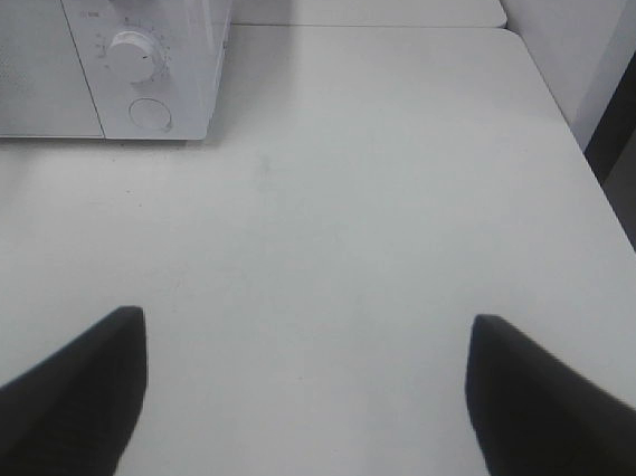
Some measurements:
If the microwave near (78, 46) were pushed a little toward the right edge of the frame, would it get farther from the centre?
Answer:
no
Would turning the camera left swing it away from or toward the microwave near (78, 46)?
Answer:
toward
